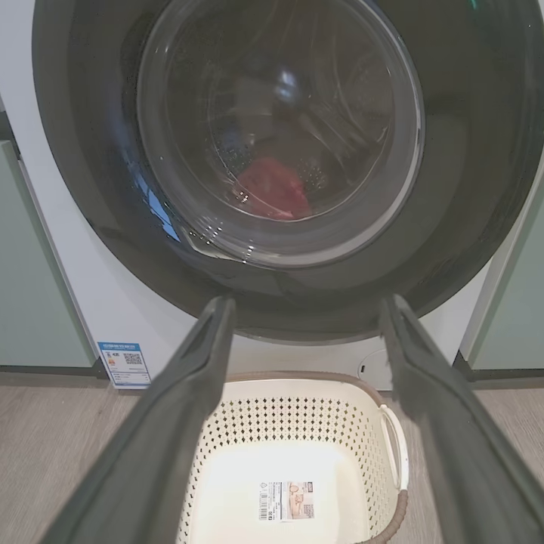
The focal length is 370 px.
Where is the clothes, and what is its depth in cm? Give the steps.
Location: (272, 188)
Edges: (260, 158), (286, 219)
Span in the image = √((286 - 260)² + (219 - 158)²) = 66 px
Real span ≈ 8.5 cm
Depth = focal length × real span / span in the image = 370 × 8.5 / 66 = 47.7 cm
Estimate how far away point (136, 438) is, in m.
0.07
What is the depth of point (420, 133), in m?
0.39
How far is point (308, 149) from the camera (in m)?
0.45
